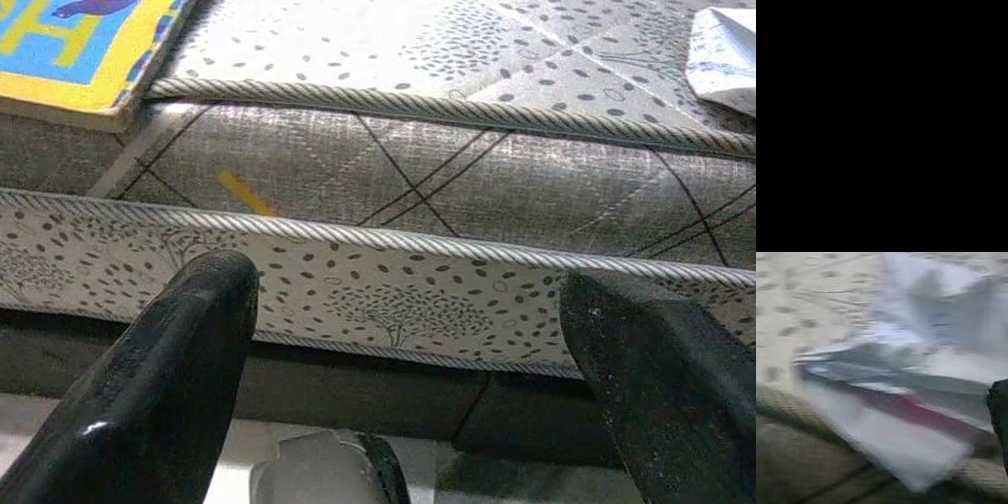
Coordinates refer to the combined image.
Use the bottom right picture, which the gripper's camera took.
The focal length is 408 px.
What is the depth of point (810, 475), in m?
0.161
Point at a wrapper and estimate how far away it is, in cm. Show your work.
Pixel: (922, 367)
Edges: (857, 449), (989, 279)
Size in the image = √((989 − 857)² + (449 − 279)²) = 215 px
Actual size ≈ 7.2 cm
Depth = focal length × actual size / size in the image = 408 × 7.2 / 215 = 13.7 cm
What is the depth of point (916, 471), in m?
0.128
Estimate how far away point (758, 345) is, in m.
0.195
